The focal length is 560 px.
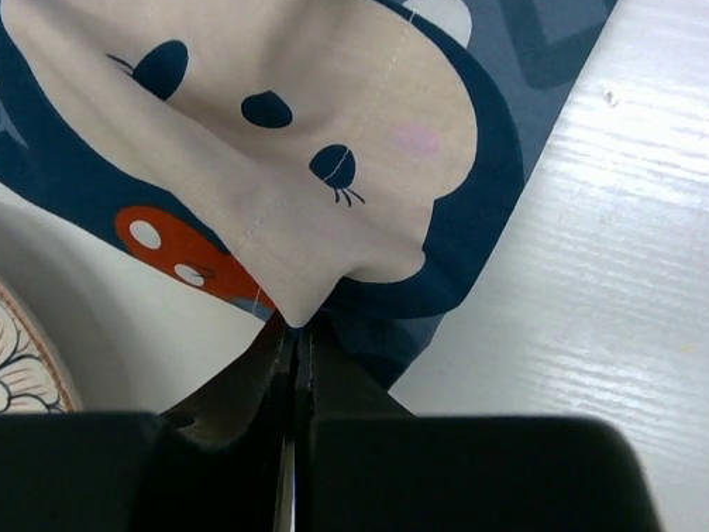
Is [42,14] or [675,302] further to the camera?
[675,302]

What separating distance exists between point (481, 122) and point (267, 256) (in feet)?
0.236

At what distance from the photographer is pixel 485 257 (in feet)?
0.546

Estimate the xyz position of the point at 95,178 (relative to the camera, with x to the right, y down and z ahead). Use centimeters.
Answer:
(-7.7, -2.6, 16.0)

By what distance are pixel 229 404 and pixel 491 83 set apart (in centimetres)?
11.7

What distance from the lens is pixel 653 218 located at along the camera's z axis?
0.159 m

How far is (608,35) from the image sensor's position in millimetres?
151

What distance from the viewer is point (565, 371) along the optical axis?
0.172 metres

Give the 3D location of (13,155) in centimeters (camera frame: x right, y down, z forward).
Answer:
(-10.6, -3.4, 16.4)

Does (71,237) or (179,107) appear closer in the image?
(179,107)

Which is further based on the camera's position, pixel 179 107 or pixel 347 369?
pixel 179 107

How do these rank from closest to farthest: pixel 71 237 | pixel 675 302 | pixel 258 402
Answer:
pixel 258 402 < pixel 675 302 < pixel 71 237

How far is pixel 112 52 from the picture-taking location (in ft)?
0.477

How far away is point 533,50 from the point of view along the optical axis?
0.153m

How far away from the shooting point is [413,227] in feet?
0.540

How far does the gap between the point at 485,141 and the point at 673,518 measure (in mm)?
128

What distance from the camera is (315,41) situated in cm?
15.4

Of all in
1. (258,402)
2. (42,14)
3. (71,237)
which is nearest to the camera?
(258,402)

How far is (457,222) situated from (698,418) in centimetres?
9.0

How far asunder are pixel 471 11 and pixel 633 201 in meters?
0.069

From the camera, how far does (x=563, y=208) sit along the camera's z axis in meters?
0.162

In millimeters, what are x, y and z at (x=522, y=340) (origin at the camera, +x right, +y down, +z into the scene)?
(50, 22, 172)

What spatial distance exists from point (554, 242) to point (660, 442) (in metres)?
0.068
